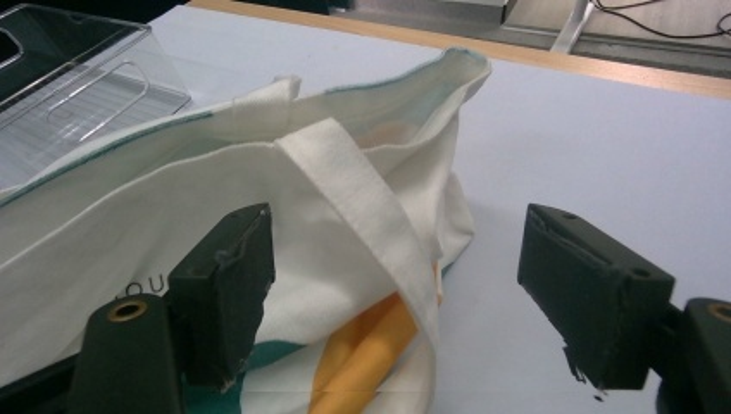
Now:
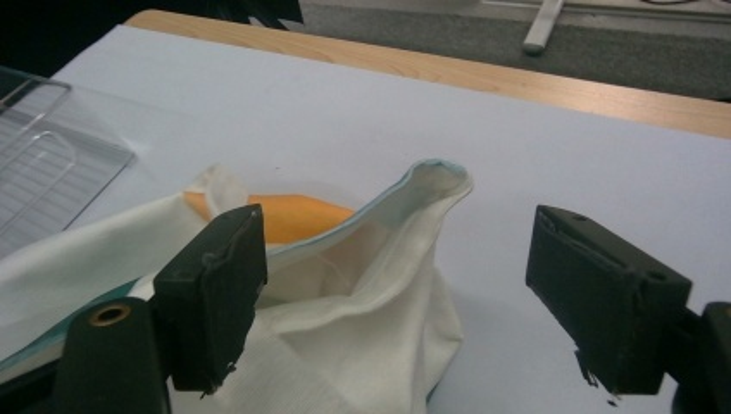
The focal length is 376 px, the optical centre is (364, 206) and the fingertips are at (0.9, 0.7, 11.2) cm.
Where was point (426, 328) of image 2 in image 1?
[442, 223]
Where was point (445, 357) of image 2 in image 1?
[459, 245]
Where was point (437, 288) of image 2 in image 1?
[453, 189]
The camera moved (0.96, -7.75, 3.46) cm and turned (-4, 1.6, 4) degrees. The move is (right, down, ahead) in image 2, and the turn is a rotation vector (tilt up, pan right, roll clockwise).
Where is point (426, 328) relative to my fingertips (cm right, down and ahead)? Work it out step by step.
In image 1: (442, 223)
Lens distortion: small
Without the rotation = (442, 223) rotated by (4, -1.6, -4) degrees = (431, 192)
Parallax in y = 192 − 328 = -136 px
Pixels from centre = 192 − 206 = -14 px
Depth = (focal length × move down − pixels from centre × move ahead) / parallax = (376 × (-7.75) − (-14) × 3.46) / (-136) = (-2914 − (-48.44)) / (-136) = -2865.56 / (-136) = 21.1 cm
Right of the camera = (x − centre x) × depth / focal length = (426 − 364) × 21.1 / 376 = 3.5 cm
Down from the camera = (y − centre y) × depth / focal length = (328 − 206) × 21.1 / 376 = 6.8 cm
Offset = (right, down, depth) − fingertips = (3.5, 6.8, 21.1) − (0.9, 0.7, 11.2) = (2.6, 6.1, 9.9) cm
Between the fingers? no
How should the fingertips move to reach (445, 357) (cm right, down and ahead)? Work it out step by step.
In image 1: (459, 245)
Lens distortion: small
Without the rotation = (459, 245) rotated by (4, -1.6, -4) degrees = (449, 212)
Parallax in y = 212 − 357 = -145 px
Pixels from centre = 212 − 206 = 6 px
Depth = (focal length × move down − pixels from centre × move ahead) / parallax = (376 × (-7.75) − 6 × 3.46) / (-145) = (-2914 − 20.76) / (-145) = -2934.76 / (-145) = 20.2 cm
Right of the camera = (x − centre x) × depth / focal length = (445 − 364) × 20.2 / 376 = 4.4 cm
Down from the camera = (y − centre y) × depth / focal length = (357 − 206) × 20.2 / 376 = 8.1 cm
Offset = (right, down, depth) − fingertips = (4.4, 8.1, 20.2) − (0.9, 0.7, 11.2) = (3.5, 7.4, 9.0) cm
Between the fingers? no
